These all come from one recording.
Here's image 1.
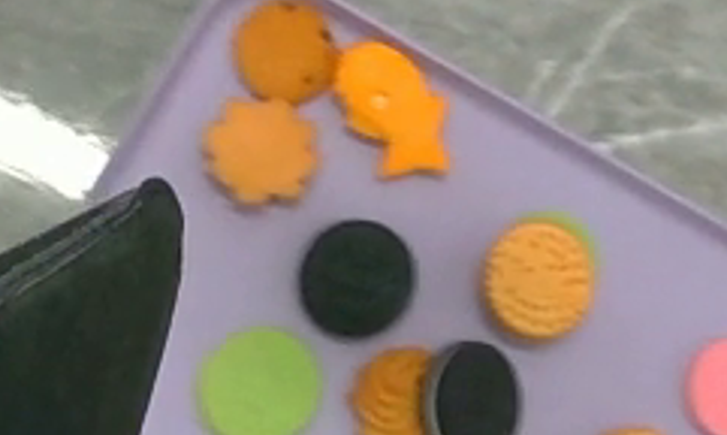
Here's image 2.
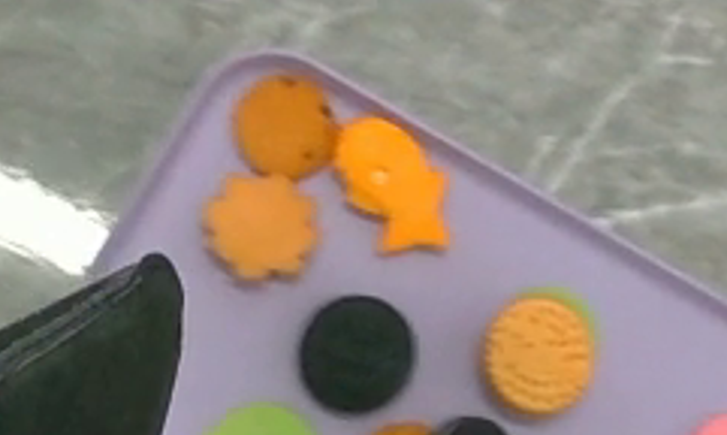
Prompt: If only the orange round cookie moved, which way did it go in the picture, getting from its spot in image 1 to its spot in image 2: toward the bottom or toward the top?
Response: toward the bottom

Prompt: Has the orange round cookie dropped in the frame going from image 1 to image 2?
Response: yes

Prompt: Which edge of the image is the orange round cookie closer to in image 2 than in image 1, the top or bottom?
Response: bottom

